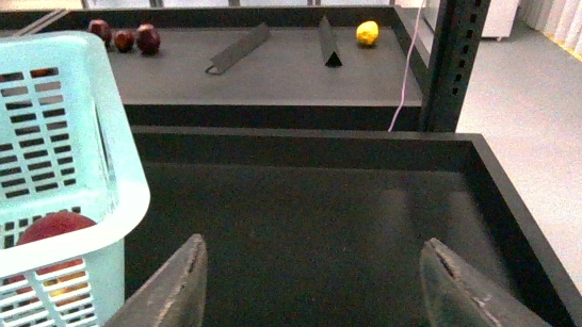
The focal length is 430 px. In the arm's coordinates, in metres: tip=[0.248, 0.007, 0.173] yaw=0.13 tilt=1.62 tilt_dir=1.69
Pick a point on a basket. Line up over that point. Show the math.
Basket: pixel (34, 139)
Where the gripper would land: below the picture
Error right in the picture ≈ -0.272 m
Error up in the picture ≈ 0.332 m
Picture right, in the arm's axes = (cos(yaw), sin(yaw)) = (cos(0.13), sin(0.13)) = (0.992, 0.130)
Picture up, in the arm's axes = (-sin(yaw), cos(yaw)) = (-0.130, 0.992)
Move = error right × picture right + error up × picture up = -0.272 × (0.992, 0.130) + 0.332 × (-0.130, 0.992) = (-0.313, 0.294) m
Goal = tip + move = (0.248, 0.007) + (-0.313, 0.294) = (-0.065, 0.301) m
Length of the move = √((-0.313)² + 0.294²) = 0.429 m
Lined up before the move (within 0.02 m)? 0.429 ≥ 0.02, so no
